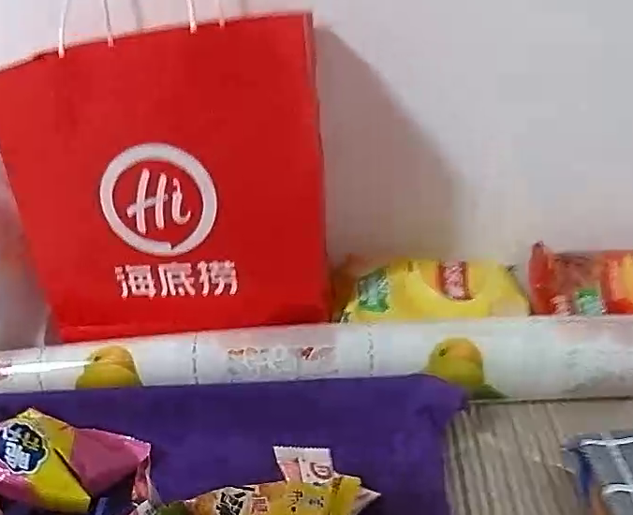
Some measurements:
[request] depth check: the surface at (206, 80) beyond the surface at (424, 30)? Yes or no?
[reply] No.
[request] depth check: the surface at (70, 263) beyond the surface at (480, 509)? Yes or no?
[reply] Yes.
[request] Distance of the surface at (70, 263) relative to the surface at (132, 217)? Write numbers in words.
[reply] Seven centimetres.
